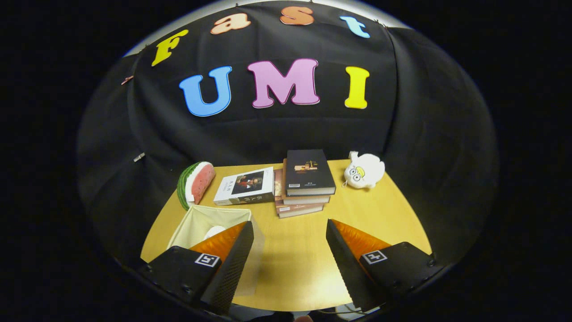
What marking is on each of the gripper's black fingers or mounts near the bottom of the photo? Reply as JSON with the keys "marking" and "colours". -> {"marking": "square fiducial-style tag", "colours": ["black", "white"]}
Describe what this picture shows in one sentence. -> A fisheye view shows a two-fingered gripper over a wooden table holding books, a watermelon-slice item, a white plush toy and a cream bin, in front of a black curtain with colourful letters.
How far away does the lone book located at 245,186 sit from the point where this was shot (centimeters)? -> 56.1 centimeters.
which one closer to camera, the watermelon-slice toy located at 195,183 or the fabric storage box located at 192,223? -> The fabric storage box.
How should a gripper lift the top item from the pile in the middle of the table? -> Grip it firmly by opposite edges and lift it level so the books below don't slide.
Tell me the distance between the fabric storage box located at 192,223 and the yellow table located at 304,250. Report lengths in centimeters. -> 34.3 centimeters.
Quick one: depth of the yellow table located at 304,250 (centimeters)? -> 37.1 centimeters.
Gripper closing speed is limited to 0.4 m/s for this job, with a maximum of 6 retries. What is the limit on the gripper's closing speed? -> 0.4 m/s
